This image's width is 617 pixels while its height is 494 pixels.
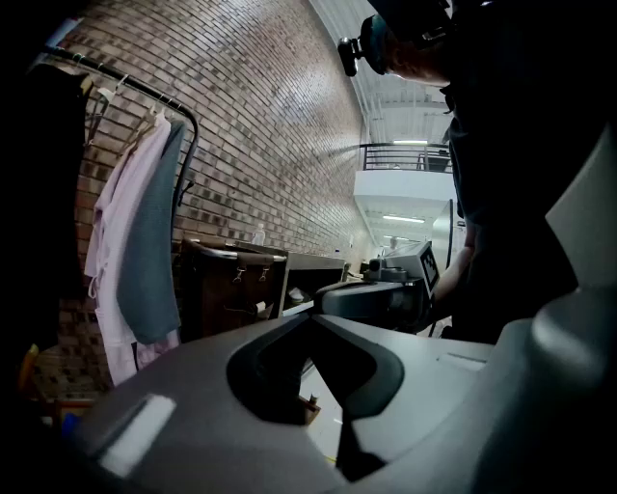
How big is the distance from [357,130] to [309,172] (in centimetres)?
266.8

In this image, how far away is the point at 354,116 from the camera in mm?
2604

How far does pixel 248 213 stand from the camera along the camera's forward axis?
36.32 inches

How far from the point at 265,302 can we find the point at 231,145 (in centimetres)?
89.8

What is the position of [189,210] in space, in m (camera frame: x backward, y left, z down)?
(-0.602, 0.596, -0.175)

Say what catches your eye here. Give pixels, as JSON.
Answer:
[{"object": "dark metal rail", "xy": [145, 88]}]

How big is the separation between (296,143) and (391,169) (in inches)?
96.98

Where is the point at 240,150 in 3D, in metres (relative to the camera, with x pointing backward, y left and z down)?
(-0.773, 0.425, -0.596)

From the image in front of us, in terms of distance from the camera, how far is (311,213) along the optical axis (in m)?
1.64

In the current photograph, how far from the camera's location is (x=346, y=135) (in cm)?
230.2

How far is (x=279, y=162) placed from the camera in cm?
107.7

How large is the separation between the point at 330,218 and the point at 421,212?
270.6 centimetres

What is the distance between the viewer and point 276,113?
925 mm

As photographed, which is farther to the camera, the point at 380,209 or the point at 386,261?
the point at 380,209

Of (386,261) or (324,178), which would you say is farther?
(324,178)

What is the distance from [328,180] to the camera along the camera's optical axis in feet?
6.23

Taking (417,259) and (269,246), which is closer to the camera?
(417,259)

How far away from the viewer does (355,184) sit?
3.03 m
